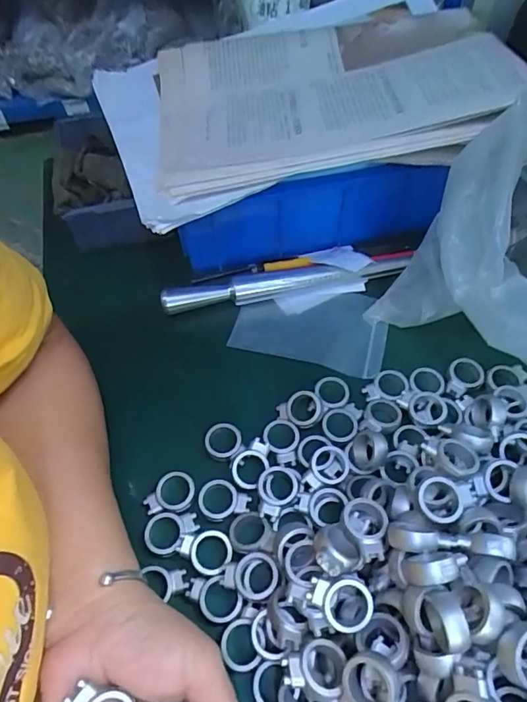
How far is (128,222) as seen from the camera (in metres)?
0.439

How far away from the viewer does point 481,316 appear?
27.8 cm

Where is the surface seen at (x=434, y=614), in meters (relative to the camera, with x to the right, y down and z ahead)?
(0.083, 0.128, 0.234)

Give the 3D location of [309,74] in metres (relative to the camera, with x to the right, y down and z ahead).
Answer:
(0.039, -0.234, 0.408)

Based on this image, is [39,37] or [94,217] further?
[39,37]

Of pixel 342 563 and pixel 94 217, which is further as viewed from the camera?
pixel 94 217

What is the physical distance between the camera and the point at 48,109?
2303 mm

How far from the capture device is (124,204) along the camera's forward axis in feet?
1.369

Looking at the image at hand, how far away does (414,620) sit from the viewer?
0.786 feet

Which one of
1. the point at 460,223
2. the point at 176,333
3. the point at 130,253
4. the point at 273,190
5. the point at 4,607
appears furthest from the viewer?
the point at 130,253

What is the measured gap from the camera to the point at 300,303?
1.366 ft

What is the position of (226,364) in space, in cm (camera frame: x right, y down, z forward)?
(-3.0, 1.1, 39.3)

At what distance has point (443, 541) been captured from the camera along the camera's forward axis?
255mm

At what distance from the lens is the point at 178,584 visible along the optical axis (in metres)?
0.293

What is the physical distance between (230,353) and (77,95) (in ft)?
8.149

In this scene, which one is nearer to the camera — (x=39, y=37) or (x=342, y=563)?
(x=342, y=563)

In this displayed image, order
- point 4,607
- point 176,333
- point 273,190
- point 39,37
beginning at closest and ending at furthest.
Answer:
point 4,607 → point 273,190 → point 176,333 → point 39,37

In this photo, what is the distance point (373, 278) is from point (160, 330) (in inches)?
7.55

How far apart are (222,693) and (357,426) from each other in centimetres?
18.2

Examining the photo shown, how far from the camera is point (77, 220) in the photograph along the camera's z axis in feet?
1.425

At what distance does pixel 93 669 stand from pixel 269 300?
0.284 m

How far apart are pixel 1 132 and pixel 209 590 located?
8.170 ft

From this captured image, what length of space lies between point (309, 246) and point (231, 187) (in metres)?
0.116
